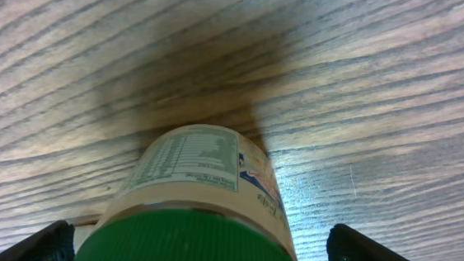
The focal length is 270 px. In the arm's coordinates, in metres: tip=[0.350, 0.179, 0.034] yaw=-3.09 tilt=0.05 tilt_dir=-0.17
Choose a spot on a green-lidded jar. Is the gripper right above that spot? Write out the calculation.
Green-lidded jar: at (192, 230)
Spot straight below the gripper: (212, 175)
Error right in the picture ≈ -0.002 m
Error up in the picture ≈ 0.028 m (measured parallel to the ground, though from here the point appears below the landing spot)
Picture right, in the arm's axes = (cos(yaw), sin(yaw)) = (cos(-3.09), sin(-3.09)) = (-0.999, -0.052)
Picture up, in the arm's axes = (-sin(yaw), cos(yaw)) = (0.052, -0.999)
Move = error right · picture right + error up · picture up = -0.002 · (-0.999, -0.052) + 0.028 · (0.052, -0.999) = (0.003, -0.028) m
Goal = tip + move = (0.350, 0.179) + (0.003, -0.028) = (0.353, 0.151) m
Distance to move = √(0.003² + (-0.028)²) = 0.028 m
Lined up (within 0.02 m)? 0.028 ≥ 0.02, so no
